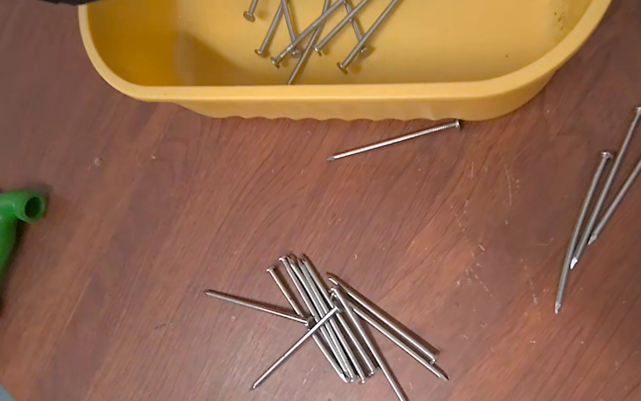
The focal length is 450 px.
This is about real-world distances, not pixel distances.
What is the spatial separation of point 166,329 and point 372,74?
190 millimetres

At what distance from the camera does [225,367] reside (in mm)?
263

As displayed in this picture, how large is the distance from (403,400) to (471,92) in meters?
0.14

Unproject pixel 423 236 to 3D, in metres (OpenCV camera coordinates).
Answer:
(0.055, 0.018, 0.231)

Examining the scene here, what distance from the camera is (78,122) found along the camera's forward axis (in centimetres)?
33.0

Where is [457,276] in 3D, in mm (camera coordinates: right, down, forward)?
(71, 37, 222)

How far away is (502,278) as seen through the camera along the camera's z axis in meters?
0.21

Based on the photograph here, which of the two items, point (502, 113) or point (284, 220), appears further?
point (284, 220)

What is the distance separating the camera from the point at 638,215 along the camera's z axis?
0.20 meters

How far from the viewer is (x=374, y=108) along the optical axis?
0.688 ft

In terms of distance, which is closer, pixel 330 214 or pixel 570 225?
pixel 570 225

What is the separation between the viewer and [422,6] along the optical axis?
0.25 m

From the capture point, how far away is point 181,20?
303mm

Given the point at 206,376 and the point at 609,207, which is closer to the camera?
the point at 609,207

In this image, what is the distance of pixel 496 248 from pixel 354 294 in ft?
0.26

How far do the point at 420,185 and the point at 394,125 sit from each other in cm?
3.3

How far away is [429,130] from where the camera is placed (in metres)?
0.24
